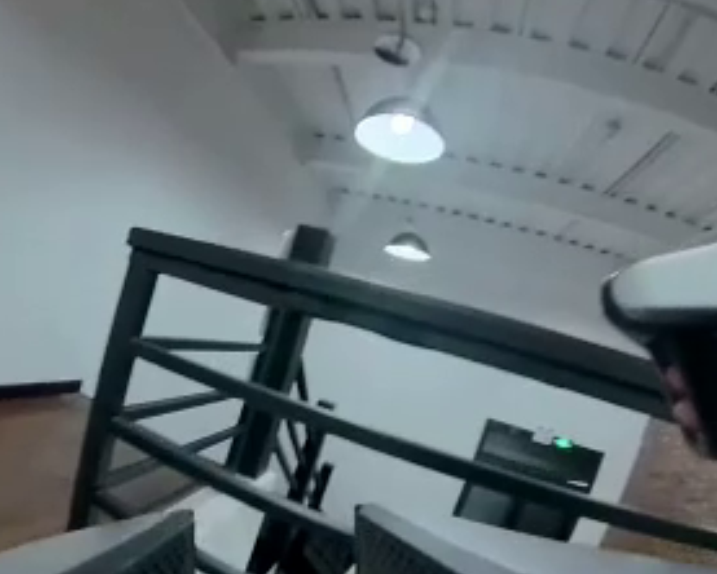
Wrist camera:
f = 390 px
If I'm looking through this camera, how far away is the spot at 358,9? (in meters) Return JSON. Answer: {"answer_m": 2.48}
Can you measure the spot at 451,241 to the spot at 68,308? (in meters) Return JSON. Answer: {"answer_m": 5.12}
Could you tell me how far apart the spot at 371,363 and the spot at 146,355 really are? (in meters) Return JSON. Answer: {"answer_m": 5.31}
